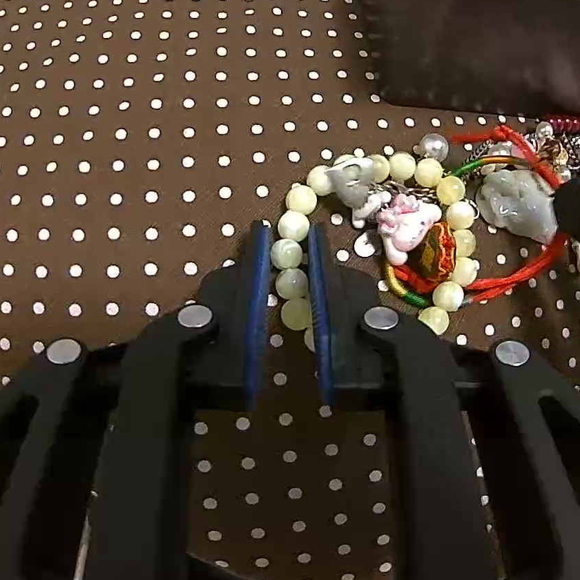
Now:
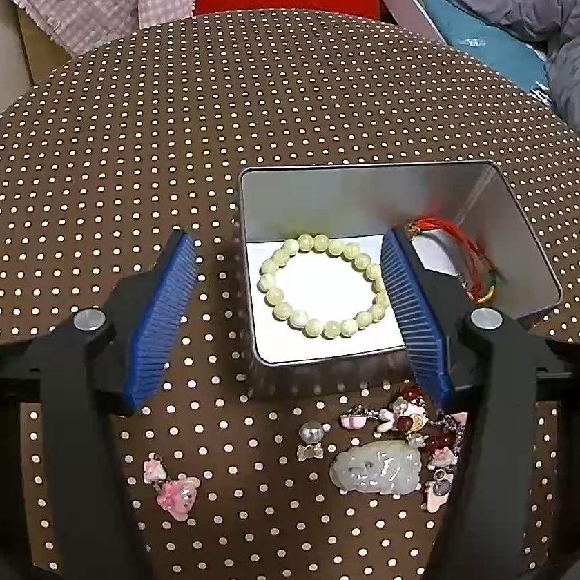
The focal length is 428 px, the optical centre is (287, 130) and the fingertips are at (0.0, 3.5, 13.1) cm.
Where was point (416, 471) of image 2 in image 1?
[558, 216]
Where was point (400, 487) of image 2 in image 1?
[544, 230]
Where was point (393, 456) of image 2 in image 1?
[530, 190]
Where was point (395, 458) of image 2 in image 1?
[531, 194]
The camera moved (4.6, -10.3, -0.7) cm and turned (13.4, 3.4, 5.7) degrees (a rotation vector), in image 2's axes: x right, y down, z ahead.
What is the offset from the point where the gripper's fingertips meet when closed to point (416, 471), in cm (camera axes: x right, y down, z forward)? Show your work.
In image 1: (558, 216)
Lens distortion: too large to triangulate
Depth ~ 14.5 cm
Right of the camera ~ 6.0 cm
Down from the camera ~ 15.9 cm
Offset = (right, down, depth) - fingertips = (6.0, 15.9, 14.5) - (0.0, 3.5, 13.1) = (6.0, 12.4, 1.4) cm
Between the fingers? no
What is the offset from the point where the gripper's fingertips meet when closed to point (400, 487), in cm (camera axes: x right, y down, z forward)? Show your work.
In image 1: (544, 230)
Lens distortion: too large to triangulate
Depth ~ 14.0 cm
Right of the camera ~ 5.2 cm
Down from the camera ~ 16.4 cm
Offset = (right, down, depth) - fingertips = (5.2, 16.4, 14.0) - (0.0, 3.5, 13.1) = (5.2, 12.9, 0.9) cm
Between the fingers? no
